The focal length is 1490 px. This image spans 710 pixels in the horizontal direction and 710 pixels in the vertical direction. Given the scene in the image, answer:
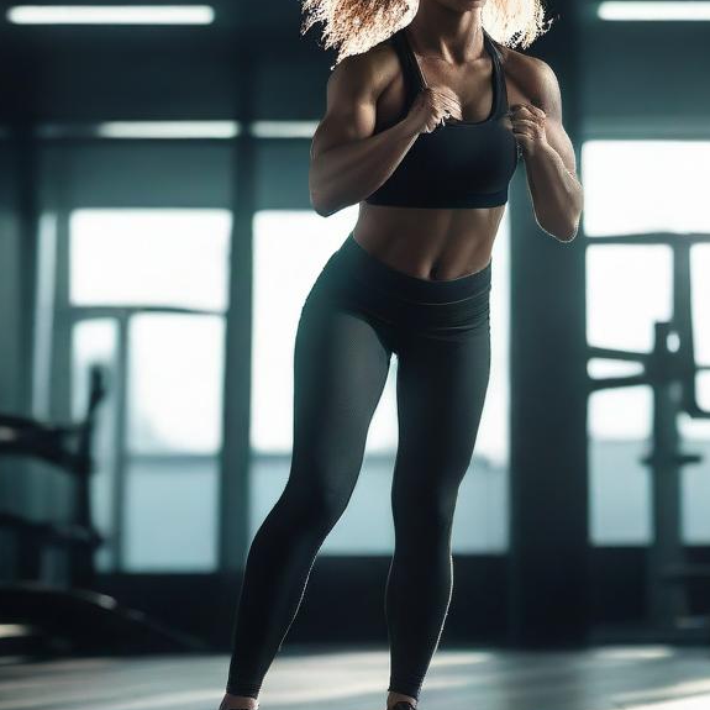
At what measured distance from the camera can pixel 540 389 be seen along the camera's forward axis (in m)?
7.28

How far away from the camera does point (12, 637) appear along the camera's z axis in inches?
205

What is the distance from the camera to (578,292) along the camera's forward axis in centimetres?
737

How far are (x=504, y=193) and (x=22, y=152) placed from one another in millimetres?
7013

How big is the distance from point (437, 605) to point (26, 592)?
4.60m

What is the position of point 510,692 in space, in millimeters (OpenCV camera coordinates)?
(343, 740, 3306)

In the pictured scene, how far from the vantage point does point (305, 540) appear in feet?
6.33

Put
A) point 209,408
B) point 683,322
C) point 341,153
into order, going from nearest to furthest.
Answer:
point 341,153
point 683,322
point 209,408

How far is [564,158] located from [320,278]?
0.38 meters

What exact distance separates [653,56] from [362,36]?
598 centimetres

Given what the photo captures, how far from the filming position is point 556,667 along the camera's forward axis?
4.37 meters

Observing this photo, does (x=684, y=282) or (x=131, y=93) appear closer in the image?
(x=684, y=282)

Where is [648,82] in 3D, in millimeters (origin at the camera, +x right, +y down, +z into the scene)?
(1620, -1504, 8123)

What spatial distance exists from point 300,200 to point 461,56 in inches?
252

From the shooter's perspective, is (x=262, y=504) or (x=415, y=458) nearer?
(x=415, y=458)

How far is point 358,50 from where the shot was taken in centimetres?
218

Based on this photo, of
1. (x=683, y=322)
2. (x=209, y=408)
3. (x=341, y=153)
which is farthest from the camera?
(x=209, y=408)

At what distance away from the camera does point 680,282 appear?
22.7ft

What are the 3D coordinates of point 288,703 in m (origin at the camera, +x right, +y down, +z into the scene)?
(-0.14, 0.71, 3.11)

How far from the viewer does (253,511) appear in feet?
25.9

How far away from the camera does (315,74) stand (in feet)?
26.5

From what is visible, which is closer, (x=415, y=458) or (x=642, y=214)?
(x=415, y=458)

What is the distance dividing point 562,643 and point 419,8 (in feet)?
17.0
